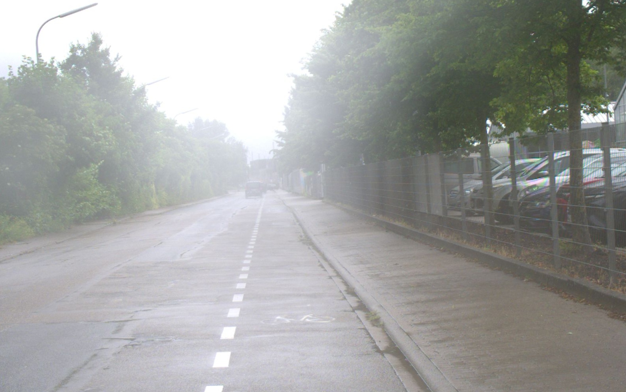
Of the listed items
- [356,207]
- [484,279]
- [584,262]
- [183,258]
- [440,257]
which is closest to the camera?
[584,262]

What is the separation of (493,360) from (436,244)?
1530 cm

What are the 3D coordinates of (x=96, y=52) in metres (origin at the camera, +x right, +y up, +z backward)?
(-11.32, 7.45, -70.74)

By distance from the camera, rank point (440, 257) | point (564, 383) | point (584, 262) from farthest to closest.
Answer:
point (440, 257) > point (584, 262) > point (564, 383)

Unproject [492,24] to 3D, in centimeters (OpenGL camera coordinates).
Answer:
(214, 202, -1623)

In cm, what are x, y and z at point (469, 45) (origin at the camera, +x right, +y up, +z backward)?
(215, 206, -1876)

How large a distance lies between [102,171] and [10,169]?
39.7 feet

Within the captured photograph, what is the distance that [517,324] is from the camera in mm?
12303

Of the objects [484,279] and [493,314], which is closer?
[493,314]

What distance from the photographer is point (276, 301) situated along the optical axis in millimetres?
16574

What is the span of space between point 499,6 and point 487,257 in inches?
181

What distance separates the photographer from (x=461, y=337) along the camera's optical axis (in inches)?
466

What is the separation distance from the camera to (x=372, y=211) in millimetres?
46948

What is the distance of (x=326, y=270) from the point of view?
21.5 metres

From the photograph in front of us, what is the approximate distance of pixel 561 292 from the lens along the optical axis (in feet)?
47.9

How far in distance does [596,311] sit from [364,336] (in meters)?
2.17

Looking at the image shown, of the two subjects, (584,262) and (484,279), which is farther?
(484,279)

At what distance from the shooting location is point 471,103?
84.0ft

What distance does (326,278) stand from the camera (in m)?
19.7

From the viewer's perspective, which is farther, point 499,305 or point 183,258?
point 183,258

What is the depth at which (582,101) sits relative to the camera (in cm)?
1719

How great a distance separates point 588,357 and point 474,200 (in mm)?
13256

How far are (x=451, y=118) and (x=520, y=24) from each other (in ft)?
44.3
